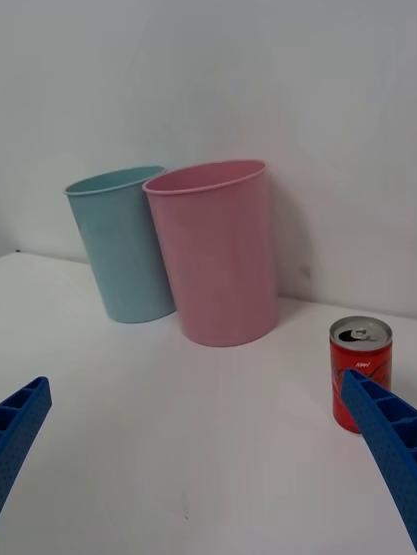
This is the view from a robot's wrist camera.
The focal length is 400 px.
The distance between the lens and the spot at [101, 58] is 63.1 cm.
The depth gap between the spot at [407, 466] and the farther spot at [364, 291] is 45.8 cm.
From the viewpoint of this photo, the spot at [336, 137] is 48.3 cm away.
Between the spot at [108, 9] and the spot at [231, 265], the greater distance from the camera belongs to the spot at [108, 9].
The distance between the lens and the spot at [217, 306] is 50.9 cm.
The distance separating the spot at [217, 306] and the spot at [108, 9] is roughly 48.2 cm.
